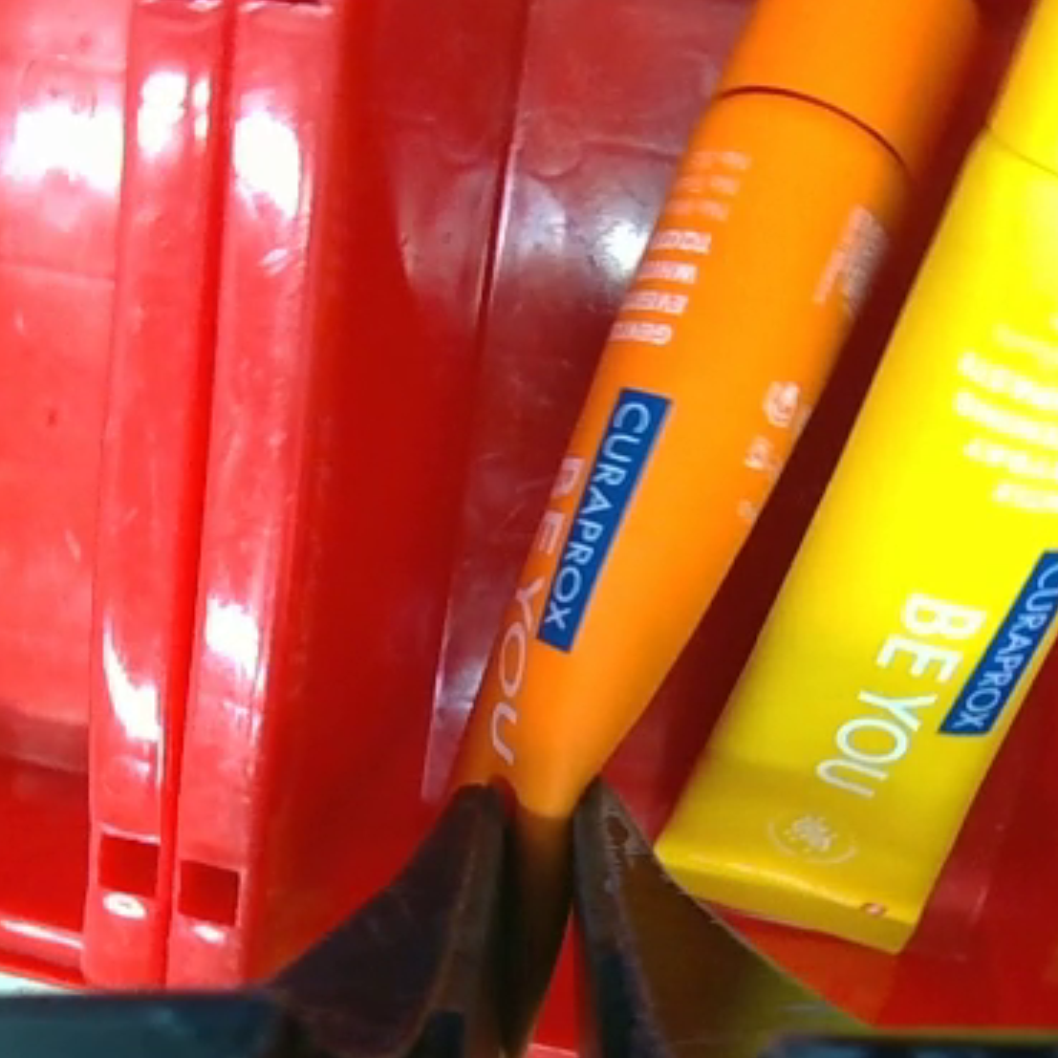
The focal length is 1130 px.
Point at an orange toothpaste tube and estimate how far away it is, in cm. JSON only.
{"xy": [824, 118], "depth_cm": 11.9}
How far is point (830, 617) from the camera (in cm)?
13.7
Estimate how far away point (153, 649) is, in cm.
11.2
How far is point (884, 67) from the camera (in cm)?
11.9
